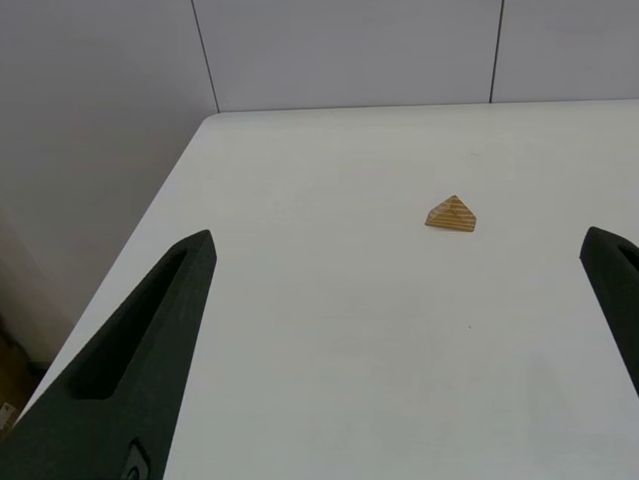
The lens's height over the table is 29.0 centimetres.
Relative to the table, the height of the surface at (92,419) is 23.1 centimetres.
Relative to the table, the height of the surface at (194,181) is 0.0 centimetres.
